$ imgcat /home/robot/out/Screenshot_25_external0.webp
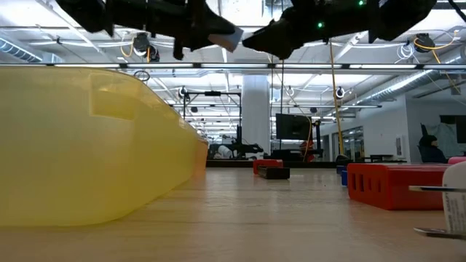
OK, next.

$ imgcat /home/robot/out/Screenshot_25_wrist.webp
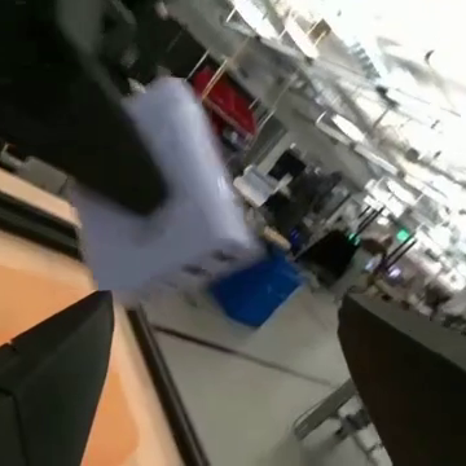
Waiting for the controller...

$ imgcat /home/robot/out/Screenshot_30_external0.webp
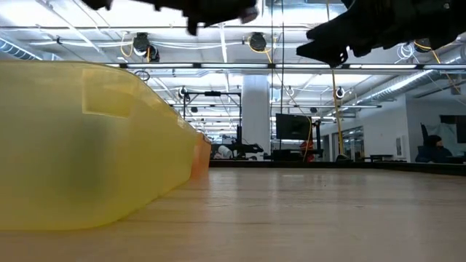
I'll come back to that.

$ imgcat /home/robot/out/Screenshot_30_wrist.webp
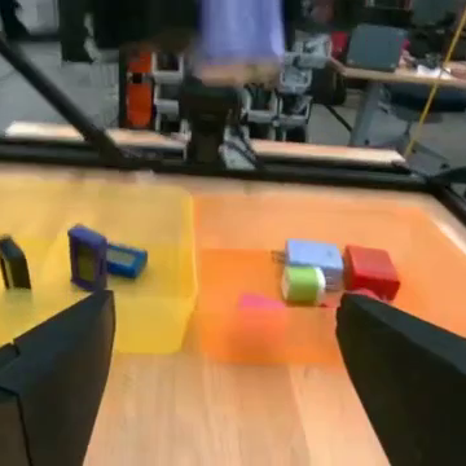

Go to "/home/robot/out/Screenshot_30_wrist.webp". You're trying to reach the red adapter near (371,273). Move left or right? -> right
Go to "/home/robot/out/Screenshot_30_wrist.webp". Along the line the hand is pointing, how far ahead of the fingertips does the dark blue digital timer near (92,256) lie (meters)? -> 0.253
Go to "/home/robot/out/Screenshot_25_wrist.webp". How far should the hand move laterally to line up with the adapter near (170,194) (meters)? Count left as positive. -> 0.014
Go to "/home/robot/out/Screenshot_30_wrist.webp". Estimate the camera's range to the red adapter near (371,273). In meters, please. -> 0.413
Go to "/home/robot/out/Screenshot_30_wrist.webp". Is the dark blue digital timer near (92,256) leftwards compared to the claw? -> Yes.
